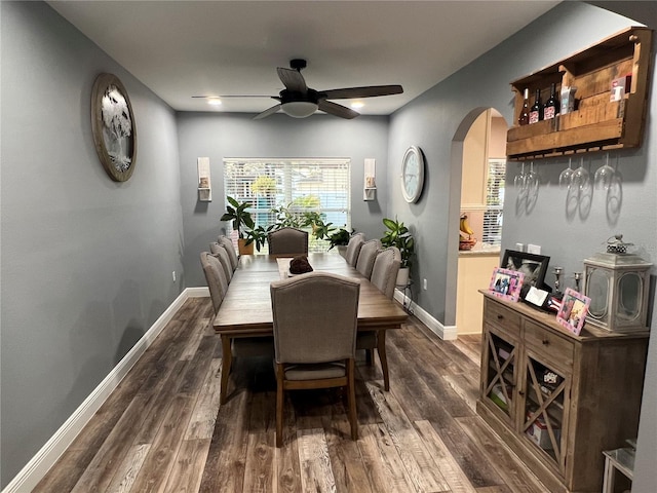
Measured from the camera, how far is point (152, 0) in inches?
87.3

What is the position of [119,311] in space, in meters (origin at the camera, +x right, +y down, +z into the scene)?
(-1.76, 0.55, 3.17)

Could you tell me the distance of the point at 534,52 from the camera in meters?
2.50

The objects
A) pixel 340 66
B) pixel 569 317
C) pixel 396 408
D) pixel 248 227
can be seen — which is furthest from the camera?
pixel 248 227

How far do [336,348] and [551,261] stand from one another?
146 cm

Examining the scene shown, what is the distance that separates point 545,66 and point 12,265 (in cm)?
321

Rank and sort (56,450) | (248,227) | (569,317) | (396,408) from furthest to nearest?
(248,227)
(396,408)
(56,450)
(569,317)

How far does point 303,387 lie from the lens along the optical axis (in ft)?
7.66

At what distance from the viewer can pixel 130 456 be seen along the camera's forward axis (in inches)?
87.5

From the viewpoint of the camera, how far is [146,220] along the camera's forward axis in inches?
155

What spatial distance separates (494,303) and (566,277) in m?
0.43

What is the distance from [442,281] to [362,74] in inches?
88.8

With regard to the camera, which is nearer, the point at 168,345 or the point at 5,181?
the point at 5,181

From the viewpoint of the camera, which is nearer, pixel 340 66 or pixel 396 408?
pixel 396 408

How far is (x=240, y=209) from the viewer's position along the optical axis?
211 inches

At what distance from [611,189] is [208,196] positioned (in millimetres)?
4840

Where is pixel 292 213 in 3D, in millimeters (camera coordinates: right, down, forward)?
(-564, -517, 5852)

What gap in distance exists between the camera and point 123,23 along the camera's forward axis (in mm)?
2521

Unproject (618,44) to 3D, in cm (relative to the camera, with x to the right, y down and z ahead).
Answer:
(141, -98, 183)

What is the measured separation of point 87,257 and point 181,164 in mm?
3090

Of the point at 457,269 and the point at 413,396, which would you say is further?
the point at 457,269

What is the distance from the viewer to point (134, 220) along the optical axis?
361 centimetres

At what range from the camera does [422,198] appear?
4.51 metres
